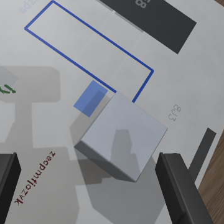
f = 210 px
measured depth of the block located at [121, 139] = 0.16 m
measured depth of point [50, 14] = 0.22 m
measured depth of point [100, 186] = 0.19 m
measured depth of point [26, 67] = 0.20 m
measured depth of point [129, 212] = 0.19 m
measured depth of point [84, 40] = 0.23 m
